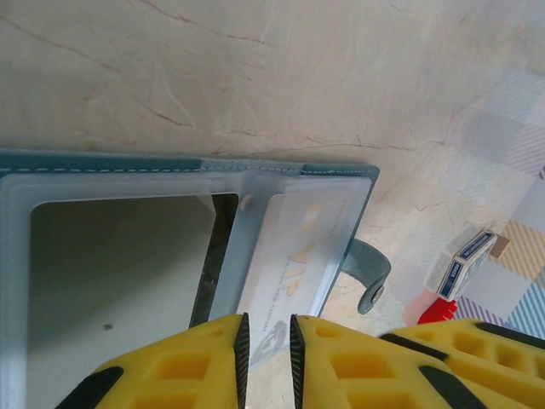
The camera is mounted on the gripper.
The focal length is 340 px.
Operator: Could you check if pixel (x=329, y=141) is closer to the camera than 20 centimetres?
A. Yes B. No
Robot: A
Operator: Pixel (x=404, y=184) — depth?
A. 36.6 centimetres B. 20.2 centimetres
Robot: B
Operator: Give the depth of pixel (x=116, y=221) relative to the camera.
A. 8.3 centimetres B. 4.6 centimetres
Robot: A
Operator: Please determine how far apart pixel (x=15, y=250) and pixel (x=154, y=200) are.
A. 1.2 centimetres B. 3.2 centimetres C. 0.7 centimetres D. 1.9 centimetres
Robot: B
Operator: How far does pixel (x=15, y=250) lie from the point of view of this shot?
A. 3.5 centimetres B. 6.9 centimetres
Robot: B
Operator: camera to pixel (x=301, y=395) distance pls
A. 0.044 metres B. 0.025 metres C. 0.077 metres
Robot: C
